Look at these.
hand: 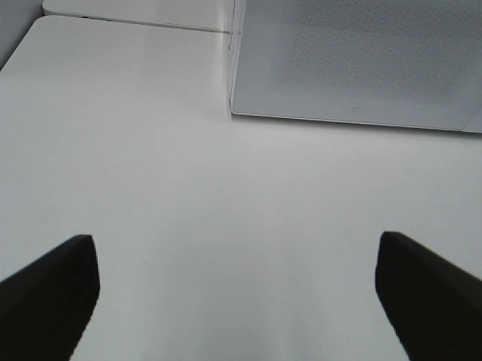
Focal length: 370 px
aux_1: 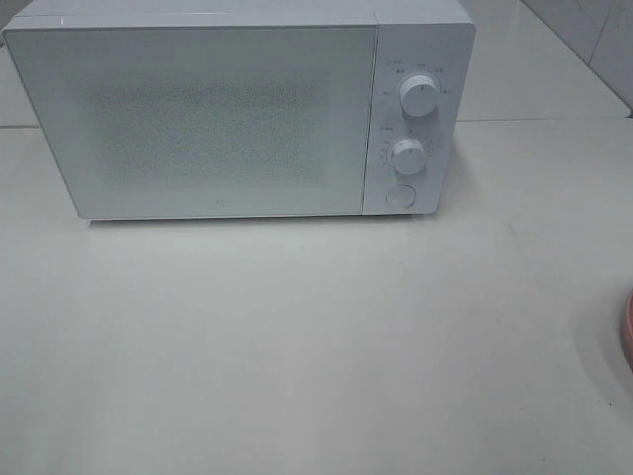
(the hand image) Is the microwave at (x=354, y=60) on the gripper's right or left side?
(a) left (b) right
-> b
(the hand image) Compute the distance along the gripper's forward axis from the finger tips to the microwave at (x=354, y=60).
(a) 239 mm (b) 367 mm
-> b
